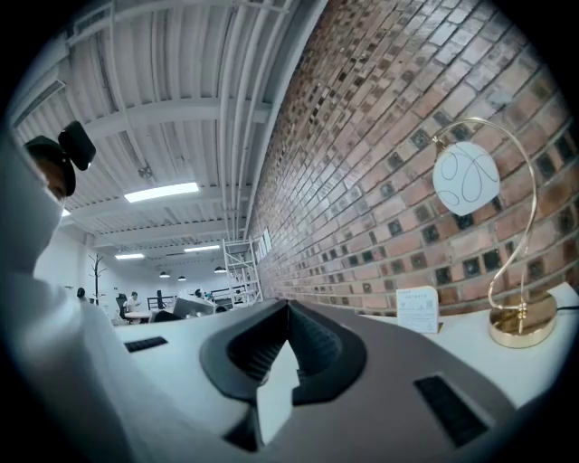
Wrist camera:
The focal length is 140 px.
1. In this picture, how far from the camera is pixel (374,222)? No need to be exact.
18 inches.
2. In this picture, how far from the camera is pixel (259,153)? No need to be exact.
83 inches.
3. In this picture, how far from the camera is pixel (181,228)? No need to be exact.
134 inches.
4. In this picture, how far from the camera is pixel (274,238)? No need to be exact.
60 inches.
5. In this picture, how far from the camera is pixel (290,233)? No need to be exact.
44 inches.
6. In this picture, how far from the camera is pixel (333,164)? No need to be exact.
23 inches.
